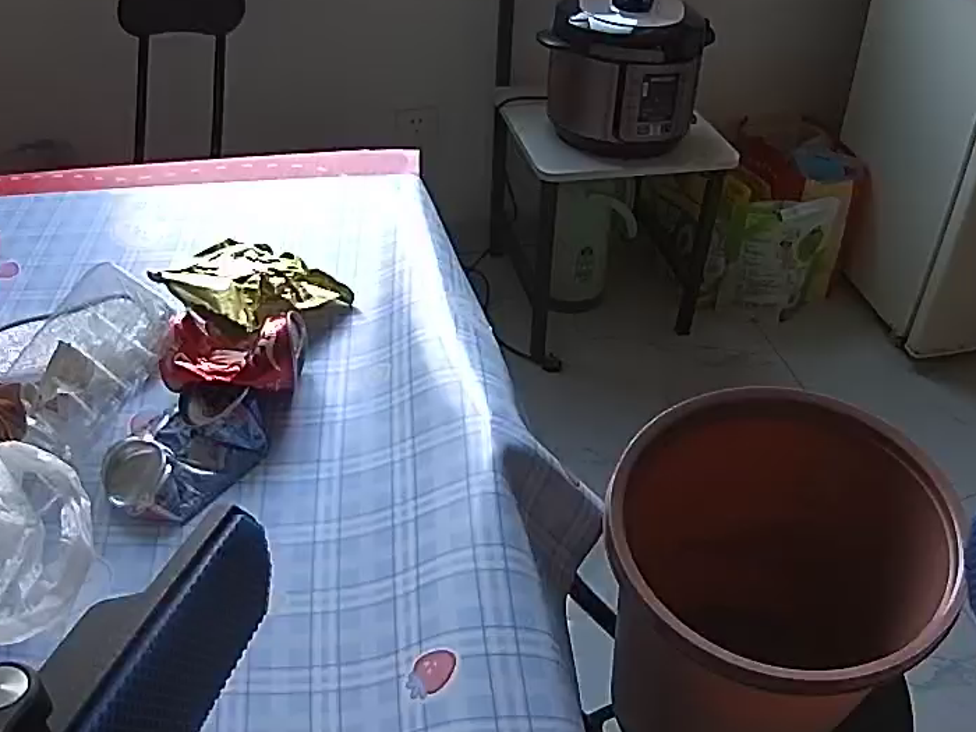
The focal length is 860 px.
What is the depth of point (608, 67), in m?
1.433
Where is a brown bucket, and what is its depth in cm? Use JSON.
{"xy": [789, 550], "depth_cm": 70.4}
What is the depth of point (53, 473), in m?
0.384
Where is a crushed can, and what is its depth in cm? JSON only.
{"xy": [162, 474], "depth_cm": 47.6}
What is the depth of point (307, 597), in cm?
44.3
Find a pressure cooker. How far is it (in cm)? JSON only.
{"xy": [626, 46], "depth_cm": 141.0}
